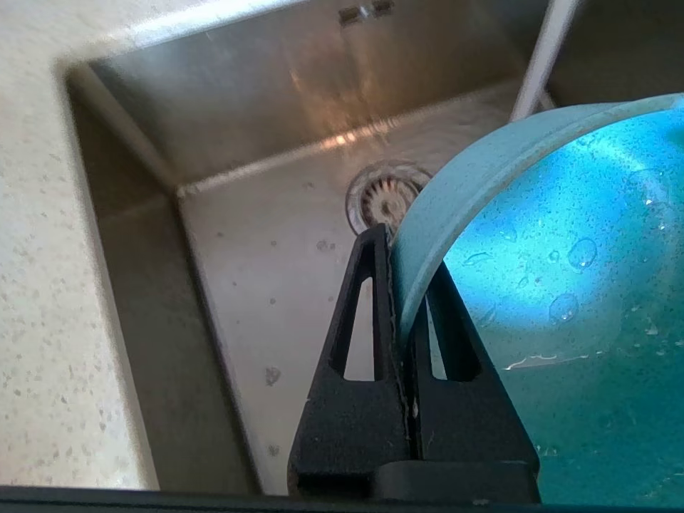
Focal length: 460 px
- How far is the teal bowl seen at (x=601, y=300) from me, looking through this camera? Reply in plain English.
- The teal bowl seen at (x=601, y=300) sits 169 mm from the camera.
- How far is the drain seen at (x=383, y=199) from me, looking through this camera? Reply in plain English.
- The drain seen at (x=383, y=199) sits 543 mm from the camera.
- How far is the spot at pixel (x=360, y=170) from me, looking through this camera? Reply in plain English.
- The spot at pixel (x=360, y=170) sits 552 mm from the camera.
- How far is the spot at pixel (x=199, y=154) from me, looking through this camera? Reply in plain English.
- The spot at pixel (x=199, y=154) sits 497 mm from the camera.
